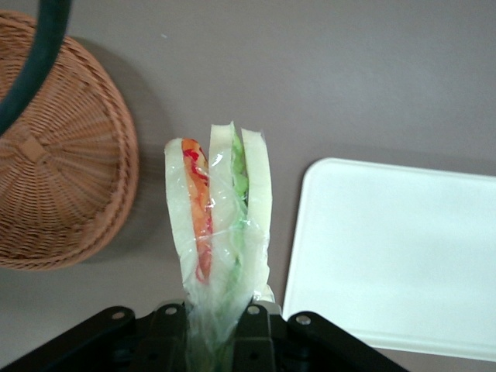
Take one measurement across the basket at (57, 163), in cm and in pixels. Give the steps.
True size ≈ 25.9 cm
Edges: (69, 37), (69, 265)
Size in pixels = 265 - 37 = 228 px
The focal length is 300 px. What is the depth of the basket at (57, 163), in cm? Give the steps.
Depth = focal length * true size / size in pixels = 300 * 25.9 / 228 = 34.1 cm
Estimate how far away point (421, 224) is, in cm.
39.8
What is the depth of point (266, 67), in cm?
36.0
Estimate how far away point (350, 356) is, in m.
0.09
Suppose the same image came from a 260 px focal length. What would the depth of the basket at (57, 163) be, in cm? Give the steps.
Depth = focal length * true size / size in pixels = 260 * 25.9 / 228 = 29.5 cm
